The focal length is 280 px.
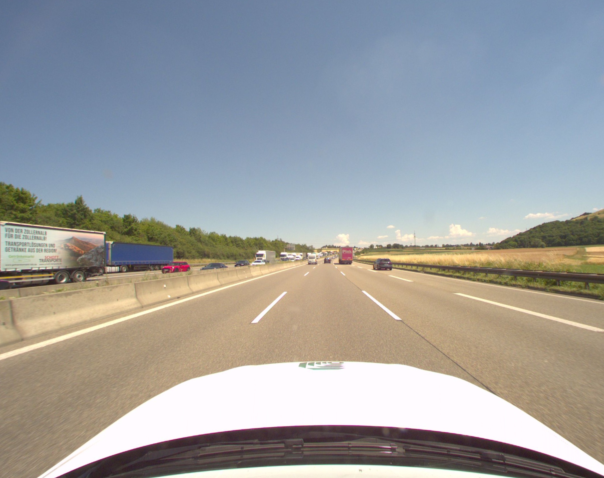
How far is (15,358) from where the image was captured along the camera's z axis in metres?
4.50

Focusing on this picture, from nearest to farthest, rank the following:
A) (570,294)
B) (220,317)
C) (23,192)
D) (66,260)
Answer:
(220,317) < (570,294) < (66,260) < (23,192)

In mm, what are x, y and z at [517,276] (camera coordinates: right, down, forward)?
(11971, 2041, 14586)

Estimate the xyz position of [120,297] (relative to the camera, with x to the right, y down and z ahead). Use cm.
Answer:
(-533, 173, 843)

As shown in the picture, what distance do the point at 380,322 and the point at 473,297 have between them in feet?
18.4

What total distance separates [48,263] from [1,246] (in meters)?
2.79

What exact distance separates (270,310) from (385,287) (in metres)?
7.77

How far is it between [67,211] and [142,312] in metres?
55.3

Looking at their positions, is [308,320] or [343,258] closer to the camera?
[308,320]

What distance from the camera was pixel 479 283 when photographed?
14925mm

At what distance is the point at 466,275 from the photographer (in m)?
18.9

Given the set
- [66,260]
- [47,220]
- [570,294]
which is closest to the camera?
[570,294]

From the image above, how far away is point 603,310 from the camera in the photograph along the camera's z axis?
7.01m

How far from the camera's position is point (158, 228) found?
72.2 metres

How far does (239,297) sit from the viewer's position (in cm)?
1109

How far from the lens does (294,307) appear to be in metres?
8.57

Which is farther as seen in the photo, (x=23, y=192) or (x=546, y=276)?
(x=23, y=192)

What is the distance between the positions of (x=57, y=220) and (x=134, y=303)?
5426 cm

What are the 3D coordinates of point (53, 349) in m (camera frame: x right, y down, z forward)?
(-4.27, 1.89, 4.94)

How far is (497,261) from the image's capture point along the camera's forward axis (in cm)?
2079

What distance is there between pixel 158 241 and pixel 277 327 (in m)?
71.1

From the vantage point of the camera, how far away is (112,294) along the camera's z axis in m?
8.16

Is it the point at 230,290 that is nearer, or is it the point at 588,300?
the point at 588,300
